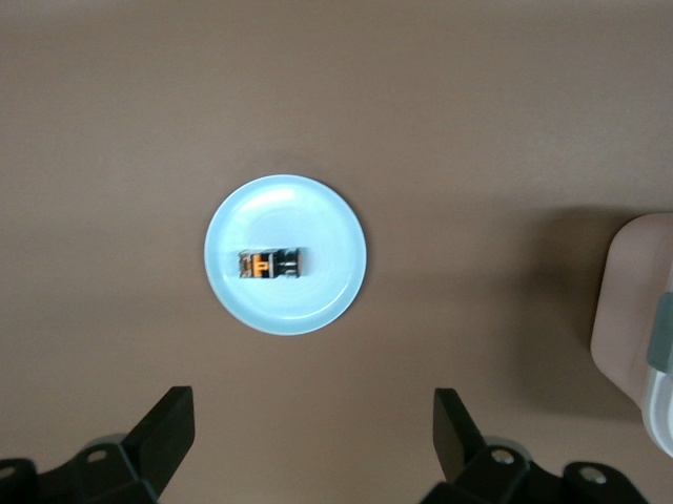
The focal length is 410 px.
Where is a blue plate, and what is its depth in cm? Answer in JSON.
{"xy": [279, 210], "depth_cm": 47.0}
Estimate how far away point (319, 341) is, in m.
0.501
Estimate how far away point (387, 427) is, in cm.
51.5
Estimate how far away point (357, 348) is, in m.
0.500
